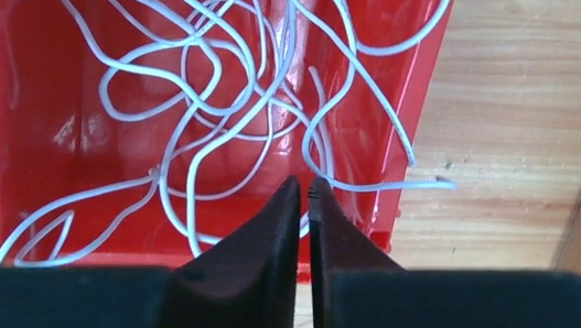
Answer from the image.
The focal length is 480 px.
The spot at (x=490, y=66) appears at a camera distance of 8 in.
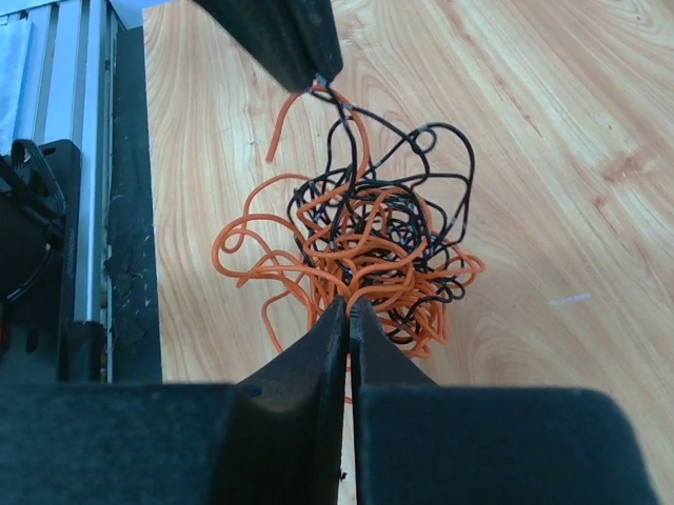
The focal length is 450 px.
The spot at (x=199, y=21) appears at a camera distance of 16 in.
